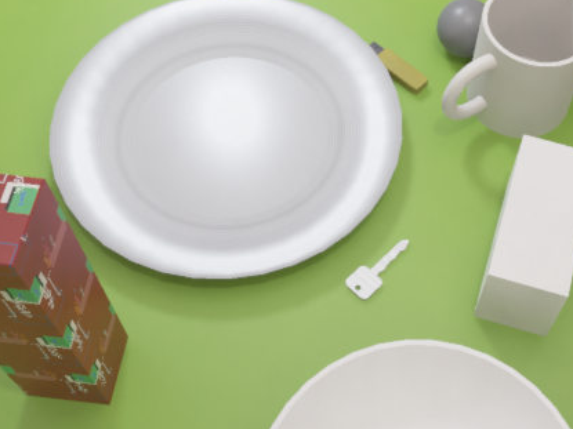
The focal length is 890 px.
Pixel (x=403, y=217) sits 23 inches from the camera.
Pixel (x=343, y=98) sits 24 inches from the camera.
The box at pixel (x=15, y=282) sits 15 inches from the camera.
